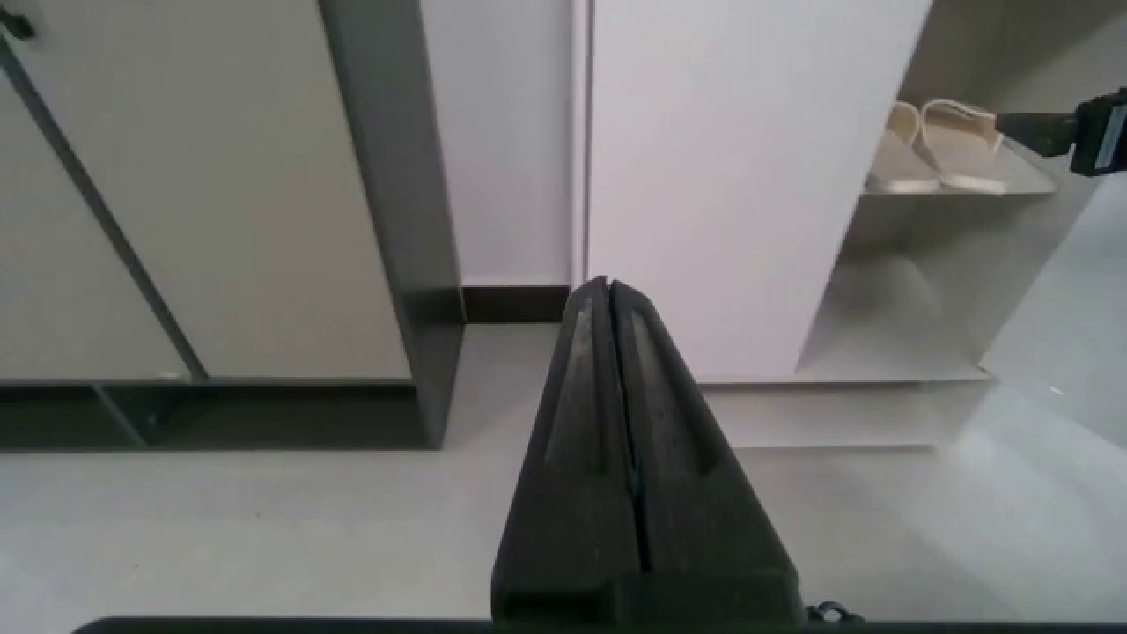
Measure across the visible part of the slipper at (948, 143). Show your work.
True span ≈ 7.7 cm
Opposite edges: (918, 138), (995, 151)
Span in pixels = √((995 - 918)² + (151 - 138)²) = 78 px
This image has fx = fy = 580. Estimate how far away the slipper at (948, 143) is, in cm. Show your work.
Distance = focal length × true span / span in pixels = 580 × 7.7 / 78 = 57.3 cm
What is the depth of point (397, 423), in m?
0.72
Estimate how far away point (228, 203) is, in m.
0.48
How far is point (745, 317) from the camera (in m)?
0.57
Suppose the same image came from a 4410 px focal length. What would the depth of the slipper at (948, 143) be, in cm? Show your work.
Distance = focal length × true span / span in pixels = 4410 × 7.7 / 78 = 435.3 cm
